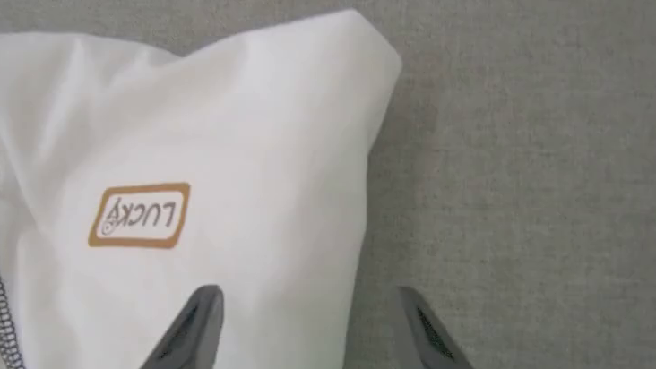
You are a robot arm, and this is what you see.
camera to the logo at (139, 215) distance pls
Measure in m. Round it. 0.15 meters
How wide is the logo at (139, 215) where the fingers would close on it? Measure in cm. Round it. 2 centimeters
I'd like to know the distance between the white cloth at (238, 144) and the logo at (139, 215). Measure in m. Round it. 0.04 meters
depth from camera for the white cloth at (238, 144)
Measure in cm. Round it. 14 centimeters
